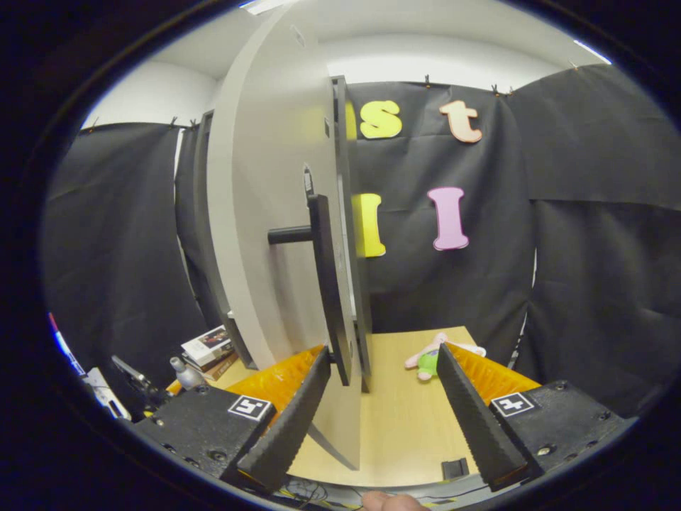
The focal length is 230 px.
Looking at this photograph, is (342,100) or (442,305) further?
(442,305)

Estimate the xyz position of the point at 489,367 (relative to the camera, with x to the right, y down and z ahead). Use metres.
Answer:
(0.079, 0.071, 0.091)

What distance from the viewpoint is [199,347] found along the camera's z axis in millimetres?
601

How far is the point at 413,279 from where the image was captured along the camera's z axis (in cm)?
96.2

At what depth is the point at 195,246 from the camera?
3.115 ft

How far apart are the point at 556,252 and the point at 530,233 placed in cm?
16.8

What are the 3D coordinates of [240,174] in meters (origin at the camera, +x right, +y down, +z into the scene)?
(-0.058, -0.052, 0.115)

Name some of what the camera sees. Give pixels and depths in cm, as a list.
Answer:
- door handle [325,277]: 13.8 cm

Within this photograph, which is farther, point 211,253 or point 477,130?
point 477,130

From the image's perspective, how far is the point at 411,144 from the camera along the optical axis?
859 millimetres

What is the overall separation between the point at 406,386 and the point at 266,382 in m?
0.570

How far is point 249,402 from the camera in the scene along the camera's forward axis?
7.3cm

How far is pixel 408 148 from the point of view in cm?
86.9

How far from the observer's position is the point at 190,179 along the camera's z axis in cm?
89.9

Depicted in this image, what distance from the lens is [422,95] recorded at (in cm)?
78.3

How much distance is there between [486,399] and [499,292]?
103.5cm

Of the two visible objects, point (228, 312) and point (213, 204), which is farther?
point (228, 312)

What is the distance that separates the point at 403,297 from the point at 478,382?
0.938 metres
